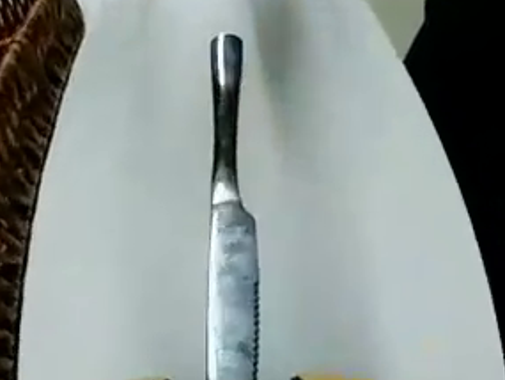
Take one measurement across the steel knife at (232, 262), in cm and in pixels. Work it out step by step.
Actual size ≈ 1.8 cm
Opposite edges: (209, 262), (257, 263)
Size in the image = √((257 - 209)² + (263 - 262)²) = 48 px
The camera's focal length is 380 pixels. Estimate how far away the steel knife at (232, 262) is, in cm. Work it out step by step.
Depth = focal length · actual size / size in the image = 380 · 1.8 / 48 = 14.2 cm
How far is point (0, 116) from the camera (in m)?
0.13
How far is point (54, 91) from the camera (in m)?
0.18
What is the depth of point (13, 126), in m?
0.14
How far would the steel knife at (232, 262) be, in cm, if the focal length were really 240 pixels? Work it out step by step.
Depth = focal length · actual size / size in the image = 240 · 1.8 / 48 = 9.0 cm
